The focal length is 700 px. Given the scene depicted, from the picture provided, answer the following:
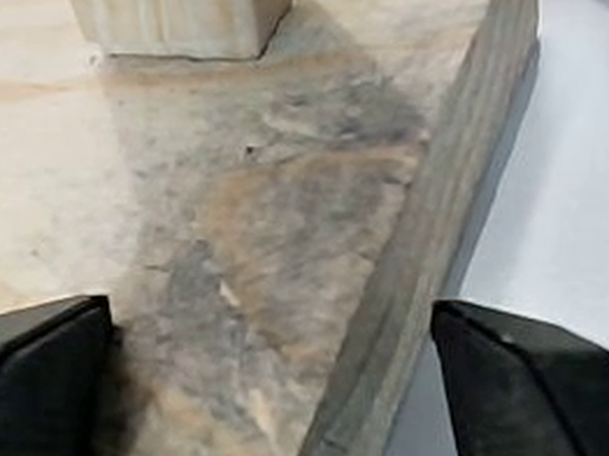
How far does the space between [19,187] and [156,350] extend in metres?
0.05

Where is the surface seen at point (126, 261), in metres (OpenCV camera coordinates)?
(-0.026, 0.005, 0.102)

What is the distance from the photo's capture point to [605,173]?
0.13 m

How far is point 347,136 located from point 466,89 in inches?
0.84

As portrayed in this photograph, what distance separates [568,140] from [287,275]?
7.5 centimetres

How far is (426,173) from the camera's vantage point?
0.10m

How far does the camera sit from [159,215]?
10.7 cm

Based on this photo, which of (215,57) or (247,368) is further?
(215,57)

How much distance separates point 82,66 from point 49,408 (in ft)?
0.28

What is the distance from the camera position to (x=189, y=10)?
0.12 m

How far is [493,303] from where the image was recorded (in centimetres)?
12.4

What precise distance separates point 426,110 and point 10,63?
0.09m

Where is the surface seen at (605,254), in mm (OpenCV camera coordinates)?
(51, 5, 122)

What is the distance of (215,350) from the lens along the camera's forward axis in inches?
3.49

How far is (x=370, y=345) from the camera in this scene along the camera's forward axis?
9.1 cm

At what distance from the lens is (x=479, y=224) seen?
0.443 ft

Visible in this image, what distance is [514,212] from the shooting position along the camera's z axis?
0.13 metres

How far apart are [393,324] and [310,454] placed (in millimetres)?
24

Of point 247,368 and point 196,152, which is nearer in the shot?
point 247,368

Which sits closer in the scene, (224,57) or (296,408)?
(296,408)

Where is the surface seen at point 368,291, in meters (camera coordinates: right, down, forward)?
(0.008, 0.008, 0.089)
